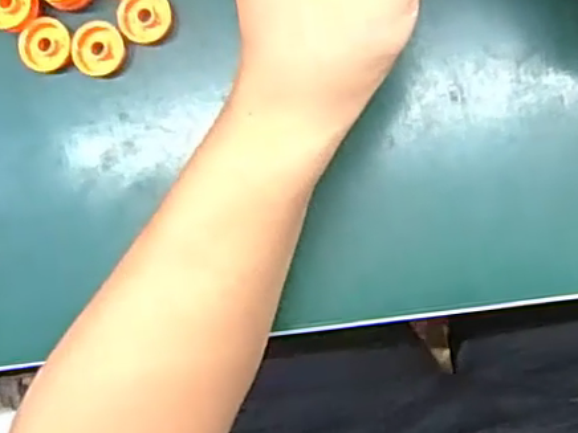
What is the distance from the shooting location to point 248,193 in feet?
0.970

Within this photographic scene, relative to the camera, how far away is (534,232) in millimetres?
364

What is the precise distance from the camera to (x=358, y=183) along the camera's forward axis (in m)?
0.371

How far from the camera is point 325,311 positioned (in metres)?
0.366

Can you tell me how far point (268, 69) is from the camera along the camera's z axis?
0.283m

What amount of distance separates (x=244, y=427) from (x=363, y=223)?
8.87 inches

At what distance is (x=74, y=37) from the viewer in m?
0.384

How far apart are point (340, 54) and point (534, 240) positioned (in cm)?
14.6

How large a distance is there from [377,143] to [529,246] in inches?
3.33

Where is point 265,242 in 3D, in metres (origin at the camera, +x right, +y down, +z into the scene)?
(-0.009, 0.010, 0.309)

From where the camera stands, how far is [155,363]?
0.317 m

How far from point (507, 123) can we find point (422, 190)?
0.049 m

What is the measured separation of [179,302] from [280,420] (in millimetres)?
238

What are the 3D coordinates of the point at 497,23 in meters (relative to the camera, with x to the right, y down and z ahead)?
(0.097, -0.090, 0.366)

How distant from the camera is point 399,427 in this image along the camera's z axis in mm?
521

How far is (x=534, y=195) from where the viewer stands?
36.4 cm

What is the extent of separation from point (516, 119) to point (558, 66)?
31mm

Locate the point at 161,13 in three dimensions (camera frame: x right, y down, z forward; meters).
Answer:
(-0.062, -0.099, 0.382)
